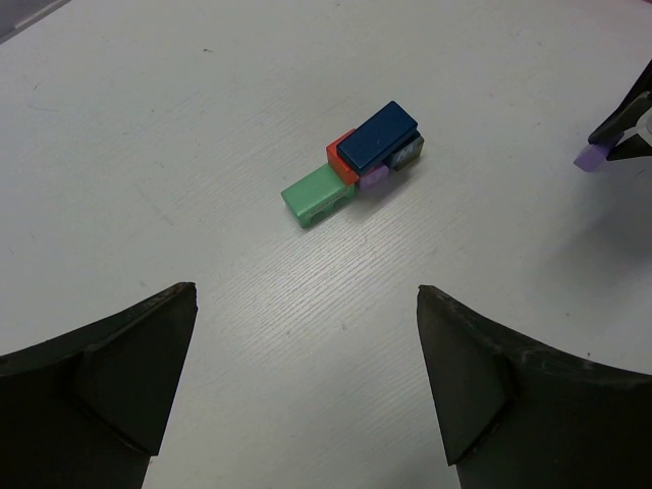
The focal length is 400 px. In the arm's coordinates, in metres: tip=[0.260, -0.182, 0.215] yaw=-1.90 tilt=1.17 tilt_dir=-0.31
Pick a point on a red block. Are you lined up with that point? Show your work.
Red block: pixel (349, 177)
Spot straight below the gripper: (327, 335)
Gap right in the image ≈ 0.022 m
Gap up in the image ≈ 0.126 m
Image right, in the arm's axes = (cos(yaw), sin(yaw)) = (cos(-1.90), sin(-1.90)) = (-0.323, -0.946)
Image up, in the arm's axes = (-sin(yaw), cos(yaw)) = (0.946, -0.323)
Move = gap right × image right + gap up × image up = 0.022 × (-0.323, -0.946) + 0.126 × (0.946, -0.323) = (0.112, -0.062) m
Target = tip + move = (0.260, -0.182) + (0.112, -0.062) = (0.372, -0.244) m
Length of the move = √(0.112² + (-0.062)²) = 0.128 m
Lined up (within 0.02 m)? 0.128 ≥ 0.02, so no
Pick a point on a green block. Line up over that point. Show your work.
Green block: pixel (318, 194)
Spot straight below the gripper: (327, 335)
Gap right in the image ≈ -0.006 m
Gap up in the image ≈ 0.119 m
Image right, in the arm's axes = (cos(yaw), sin(yaw)) = (cos(-1.90), sin(-1.90)) = (-0.323, -0.946)
Image up, in the arm's axes = (-sin(yaw), cos(yaw)) = (0.946, -0.323)
Move = gap right × image right + gap up × image up = -0.006 × (-0.323, -0.946) + 0.119 × (0.946, -0.323) = (0.115, -0.033) m
Target = tip + move = (0.260, -0.182) + (0.115, -0.033) = (0.375, -0.215) m
Length of the move = √(0.115² + (-0.033)²) = 0.120 m
Lined up before moving (within 0.02 m)? 0.120 ≥ 0.02, so no
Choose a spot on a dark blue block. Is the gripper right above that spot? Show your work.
Dark blue block: pixel (390, 126)
Spot straight below the gripper: (327, 335)
Gap right in the image ≈ 0.053 m
Gap up in the image ≈ 0.152 m
Image right, in the arm's axes = (cos(yaw), sin(yaw)) = (cos(-1.90), sin(-1.90)) = (-0.323, -0.946)
Image up, in the arm's axes = (-sin(yaw), cos(yaw)) = (0.946, -0.323)
Move = gap right × image right + gap up × image up = 0.053 × (-0.323, -0.946) + 0.152 × (0.946, -0.323) = (0.127, -0.099) m
Target = tip + move = (0.260, -0.182) + (0.127, -0.099) = (0.387, -0.281) m
Length of the move = √(0.127² + (-0.099)²) = 0.161 m
Lined up (within 0.02 m)? 0.161 ≥ 0.02, so no
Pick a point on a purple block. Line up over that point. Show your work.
Purple block: pixel (594, 155)
Spot straight below the gripper: (327, 335)
Gap right in the image ≈ 0.233 m
Gap up in the image ≈ 0.148 m
Image right, in the arm's axes = (cos(yaw), sin(yaw)) = (cos(-1.90), sin(-1.90)) = (-0.323, -0.946)
Image up, in the arm's axes = (-sin(yaw), cos(yaw)) = (0.946, -0.323)
Move = gap right × image right + gap up × image up = 0.233 × (-0.323, -0.946) + 0.148 × (0.946, -0.323) = (0.065, -0.268) m
Target = tip + move = (0.260, -0.182) + (0.065, -0.268) = (0.325, -0.450) m
Length of the move = √(0.065² + (-0.268)²) = 0.276 m
Lined up before moving (within 0.02 m)? 0.276 ≥ 0.02, so no
